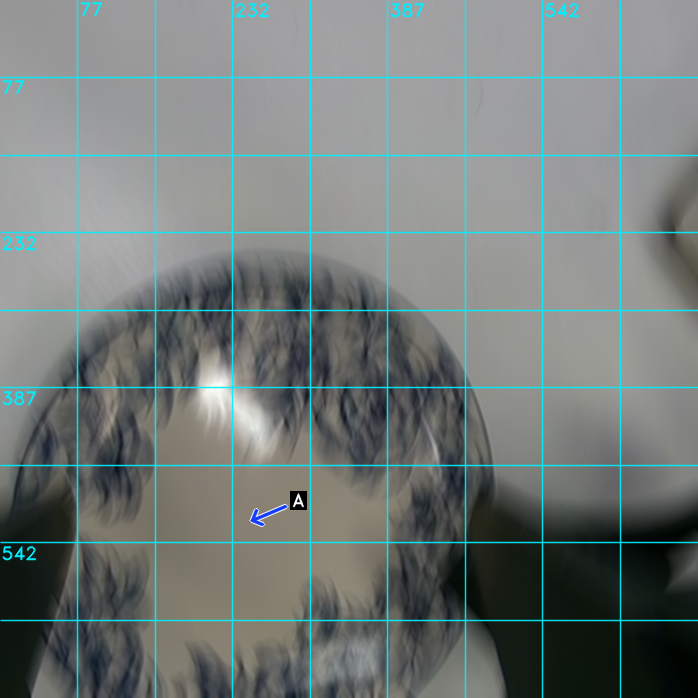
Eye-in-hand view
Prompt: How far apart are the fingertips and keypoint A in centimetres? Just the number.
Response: 15.9

